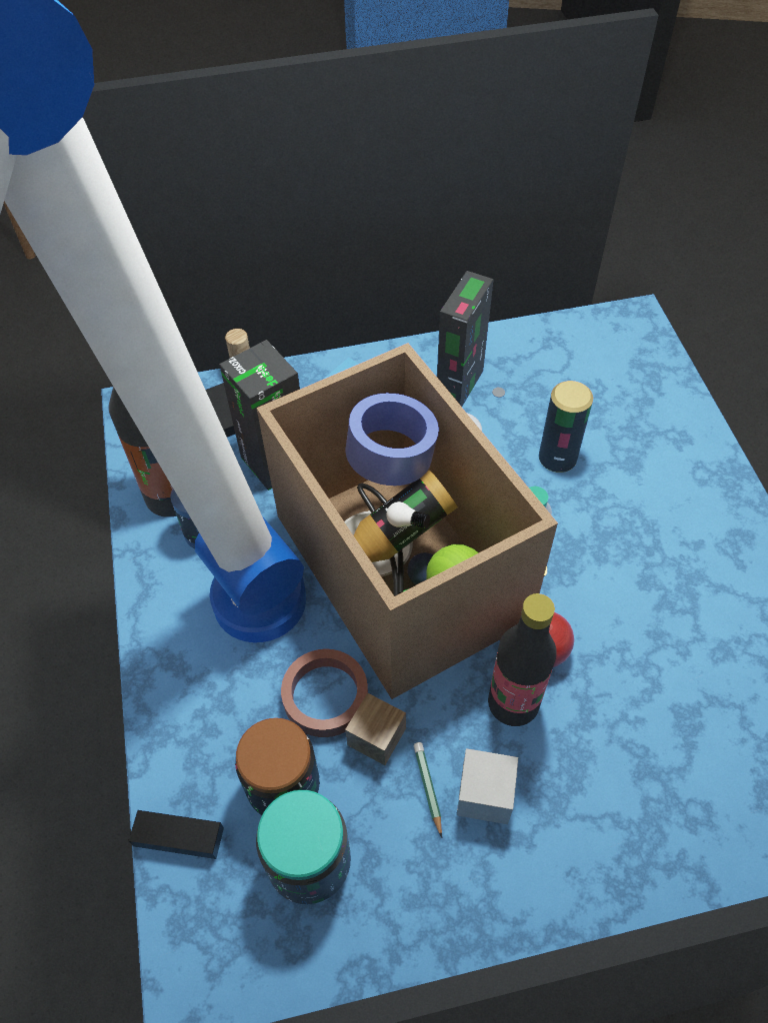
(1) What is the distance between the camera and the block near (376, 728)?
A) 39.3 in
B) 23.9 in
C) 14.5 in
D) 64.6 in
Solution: A
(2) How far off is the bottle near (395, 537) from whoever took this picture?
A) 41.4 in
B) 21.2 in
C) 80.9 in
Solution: A
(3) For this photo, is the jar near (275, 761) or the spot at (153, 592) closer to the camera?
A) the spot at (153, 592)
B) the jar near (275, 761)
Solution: B
